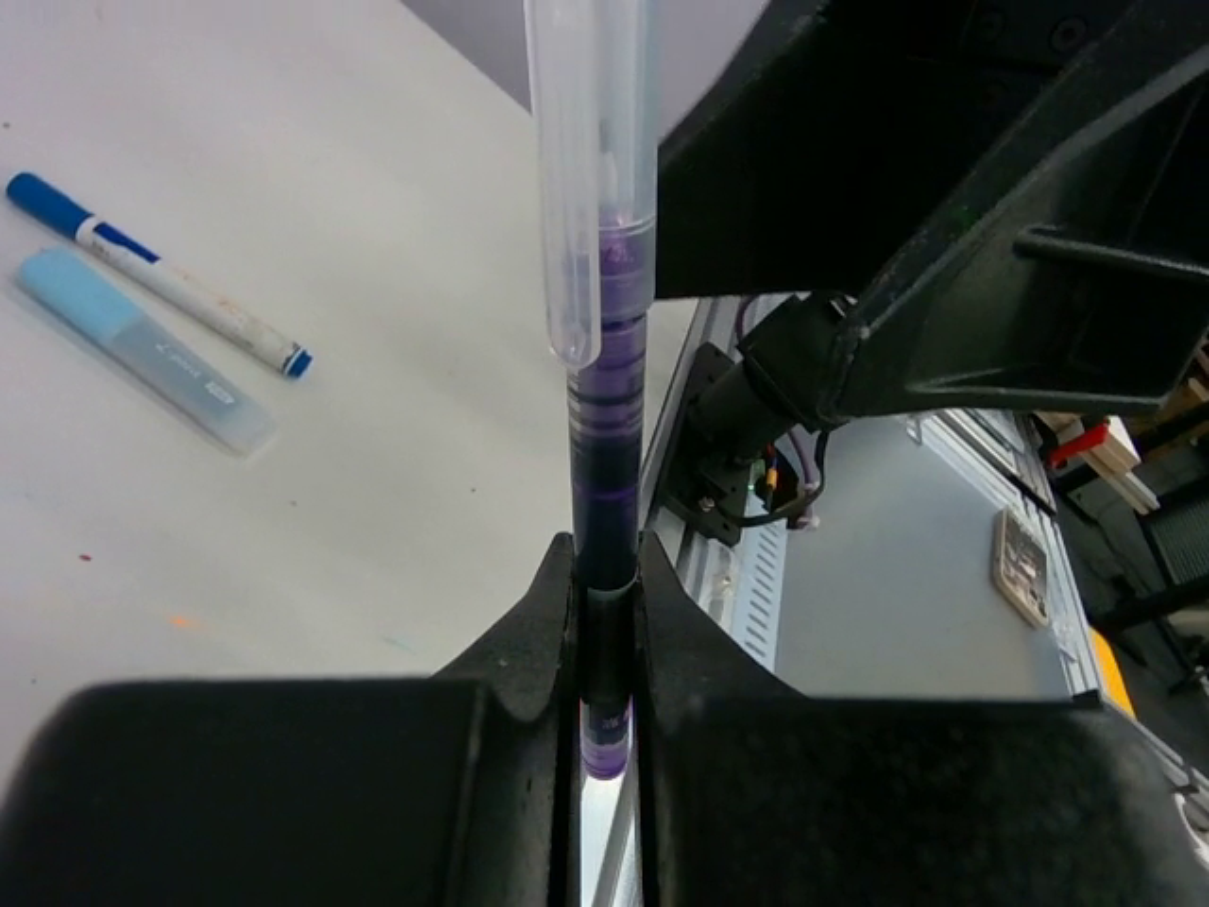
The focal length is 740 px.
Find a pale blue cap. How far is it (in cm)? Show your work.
Location: (78, 293)
Edge pixels: (63, 317), (96, 273)
Size in pixels = sqrt((96 - 63)^2 + (317 - 273)^2) = 55 px
Actual size ≈ 2.4 cm
Depth = focal length * actual size / size in pixels = 740 * 2.4 / 55 = 32.3 cm
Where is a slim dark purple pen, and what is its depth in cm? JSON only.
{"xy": [611, 446], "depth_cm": 9.6}
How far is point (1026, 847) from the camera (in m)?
0.030
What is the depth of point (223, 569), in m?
0.303
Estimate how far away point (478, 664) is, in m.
0.085
